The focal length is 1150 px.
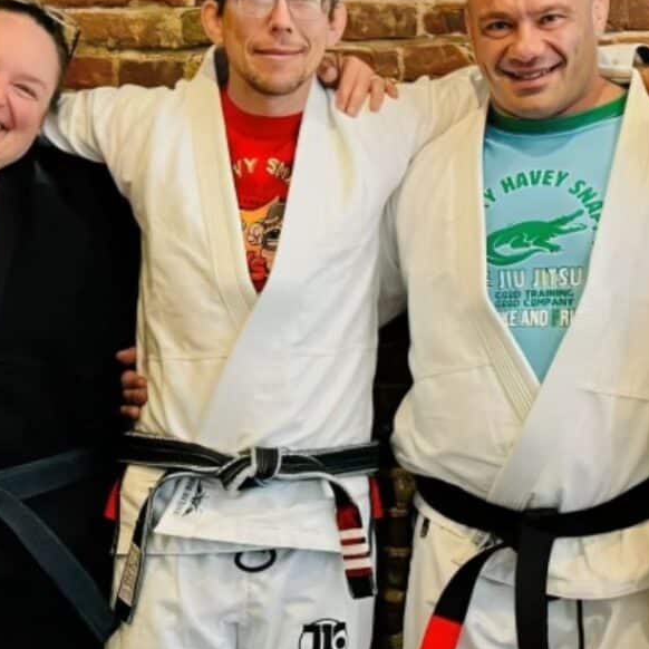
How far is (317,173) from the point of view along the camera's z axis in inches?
72.1

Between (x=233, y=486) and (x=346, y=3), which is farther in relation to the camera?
(x=346, y=3)

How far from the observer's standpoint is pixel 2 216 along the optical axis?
186 centimetres

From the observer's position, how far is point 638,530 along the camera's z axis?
178 centimetres

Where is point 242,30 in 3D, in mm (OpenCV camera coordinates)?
(-126, -451, 1797)

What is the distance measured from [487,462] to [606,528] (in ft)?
0.69

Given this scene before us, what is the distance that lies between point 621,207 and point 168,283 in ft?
2.37

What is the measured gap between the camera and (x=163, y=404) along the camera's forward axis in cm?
185

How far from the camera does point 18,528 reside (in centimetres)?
180

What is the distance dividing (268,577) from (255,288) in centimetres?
46

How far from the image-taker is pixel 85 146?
1.98m

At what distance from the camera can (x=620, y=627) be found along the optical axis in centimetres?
176

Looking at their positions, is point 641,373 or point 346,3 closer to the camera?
point 641,373

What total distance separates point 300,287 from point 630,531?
64 cm

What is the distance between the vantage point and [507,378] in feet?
5.84

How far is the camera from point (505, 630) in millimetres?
1795

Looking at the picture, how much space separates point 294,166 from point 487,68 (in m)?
0.34

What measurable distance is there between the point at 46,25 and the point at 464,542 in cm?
109

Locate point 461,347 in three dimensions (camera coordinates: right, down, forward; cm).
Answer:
(22, 4, 182)

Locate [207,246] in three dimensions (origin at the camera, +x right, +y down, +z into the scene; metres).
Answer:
(-0.18, -0.12, 1.81)
